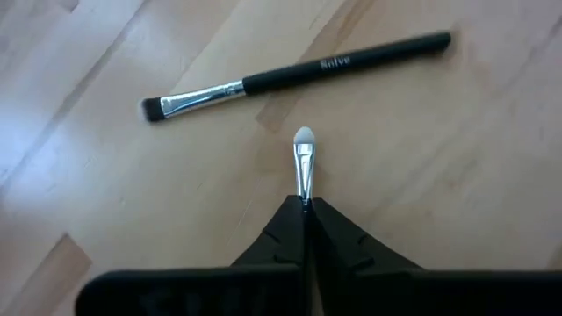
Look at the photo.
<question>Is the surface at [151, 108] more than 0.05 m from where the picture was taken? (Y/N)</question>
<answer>Y.</answer>
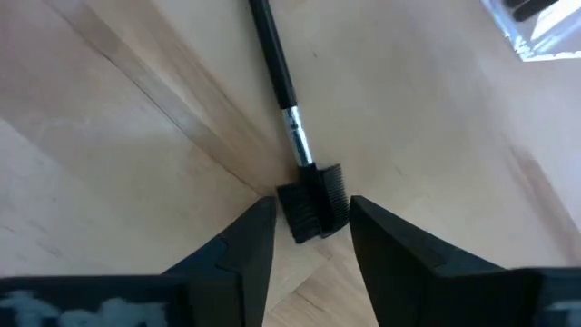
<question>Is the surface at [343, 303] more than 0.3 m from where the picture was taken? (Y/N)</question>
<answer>N.</answer>
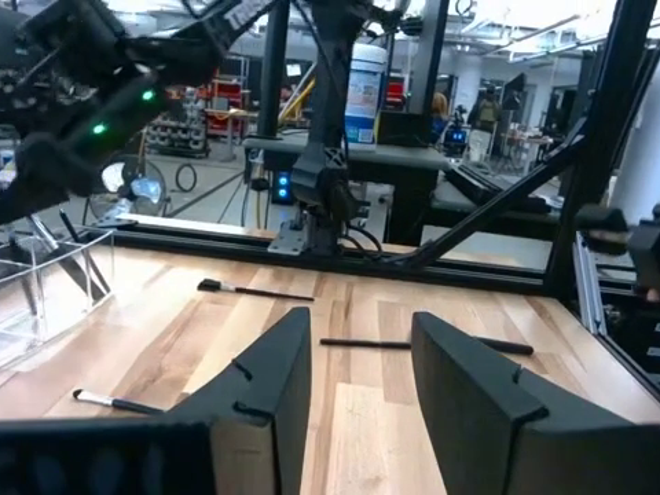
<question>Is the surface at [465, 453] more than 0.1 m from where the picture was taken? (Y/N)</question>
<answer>N.</answer>
